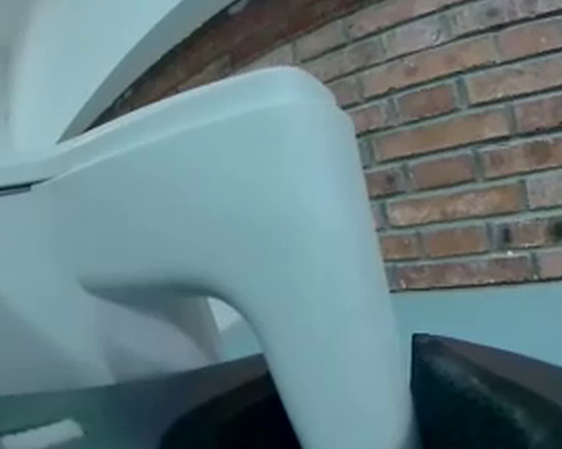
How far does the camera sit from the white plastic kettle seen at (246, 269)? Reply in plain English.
Depth: 0.062 m.

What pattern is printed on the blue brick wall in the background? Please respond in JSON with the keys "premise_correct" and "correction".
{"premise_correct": false, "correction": "The brick wall is not blue; its bricks are reddish-brown with grey mortar."}

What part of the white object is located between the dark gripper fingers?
The white handle of the object is between the dark gripper fingers.

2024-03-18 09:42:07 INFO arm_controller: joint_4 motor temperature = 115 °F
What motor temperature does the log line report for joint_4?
115 °F

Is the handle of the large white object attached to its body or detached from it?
The handle is attached to the body of the white object.

